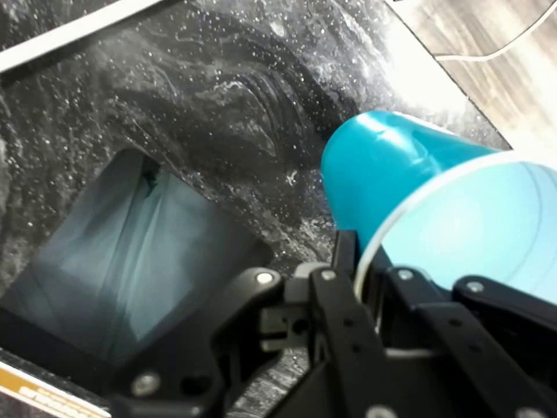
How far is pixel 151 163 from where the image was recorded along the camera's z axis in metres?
0.30

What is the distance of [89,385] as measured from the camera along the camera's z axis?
1.302 feet

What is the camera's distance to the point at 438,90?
0.29 metres

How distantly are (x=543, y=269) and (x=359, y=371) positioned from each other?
0.15m

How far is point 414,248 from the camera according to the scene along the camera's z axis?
0.21 meters

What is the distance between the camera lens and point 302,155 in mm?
308

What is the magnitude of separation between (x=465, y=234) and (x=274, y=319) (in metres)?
0.14

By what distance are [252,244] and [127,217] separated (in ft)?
0.32

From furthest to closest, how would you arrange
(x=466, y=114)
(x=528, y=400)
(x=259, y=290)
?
(x=466, y=114)
(x=259, y=290)
(x=528, y=400)

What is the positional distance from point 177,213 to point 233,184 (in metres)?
0.05

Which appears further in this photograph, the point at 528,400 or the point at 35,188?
the point at 35,188

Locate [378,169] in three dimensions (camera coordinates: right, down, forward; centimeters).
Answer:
(3.9, -1.6, 17.0)

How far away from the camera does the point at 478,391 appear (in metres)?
0.08

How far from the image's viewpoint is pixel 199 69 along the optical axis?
276mm

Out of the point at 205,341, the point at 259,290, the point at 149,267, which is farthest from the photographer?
the point at 149,267

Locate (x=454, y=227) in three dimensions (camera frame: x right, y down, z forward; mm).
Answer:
(87, 9, 212)

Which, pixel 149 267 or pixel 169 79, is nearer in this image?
pixel 169 79

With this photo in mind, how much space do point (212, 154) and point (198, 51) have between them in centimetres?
6.9

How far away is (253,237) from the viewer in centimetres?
33.7

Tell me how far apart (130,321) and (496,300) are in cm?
32.3

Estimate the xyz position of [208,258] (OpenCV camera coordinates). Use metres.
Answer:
(-0.057, 0.040, 0.343)

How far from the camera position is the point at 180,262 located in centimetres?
34.3

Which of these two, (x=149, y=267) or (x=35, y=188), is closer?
(x=35, y=188)
